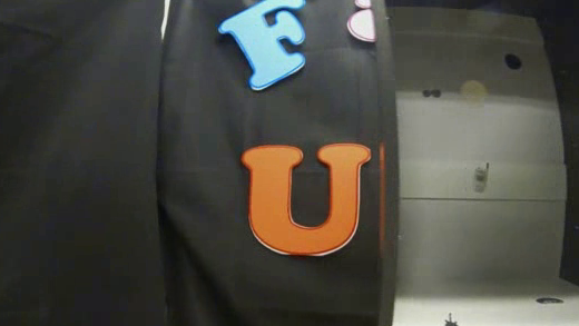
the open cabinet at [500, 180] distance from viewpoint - 20 inches
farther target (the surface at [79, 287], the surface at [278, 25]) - The surface at [278, 25]
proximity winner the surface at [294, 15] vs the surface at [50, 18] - The surface at [50, 18]
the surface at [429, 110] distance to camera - 22 inches
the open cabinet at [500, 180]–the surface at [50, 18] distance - 39 inches
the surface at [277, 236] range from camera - 30 inches
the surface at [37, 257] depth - 23 inches
